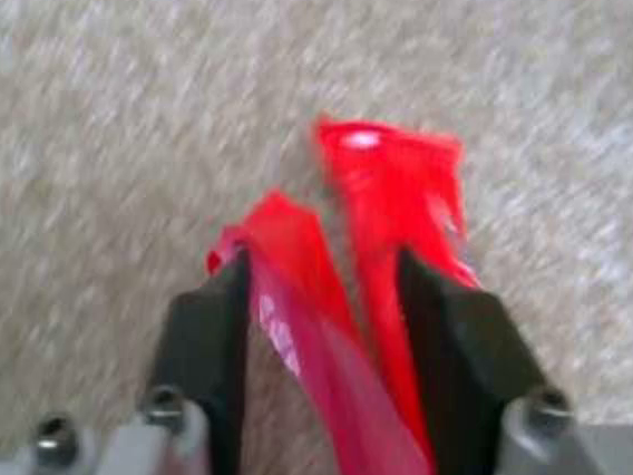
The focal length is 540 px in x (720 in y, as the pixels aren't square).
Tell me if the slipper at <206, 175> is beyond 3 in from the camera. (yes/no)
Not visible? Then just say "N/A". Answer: N/A
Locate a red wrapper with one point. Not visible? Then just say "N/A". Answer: <368, 261>
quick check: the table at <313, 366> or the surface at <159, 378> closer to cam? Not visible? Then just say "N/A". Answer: N/A
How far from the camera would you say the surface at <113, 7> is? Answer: 8 in
